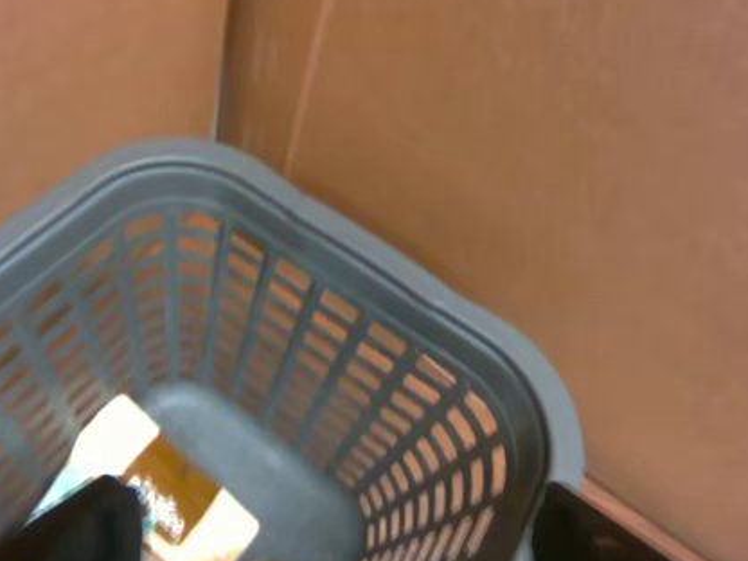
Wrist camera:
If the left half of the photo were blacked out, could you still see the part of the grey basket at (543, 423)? Yes
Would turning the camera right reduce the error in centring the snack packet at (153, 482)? No
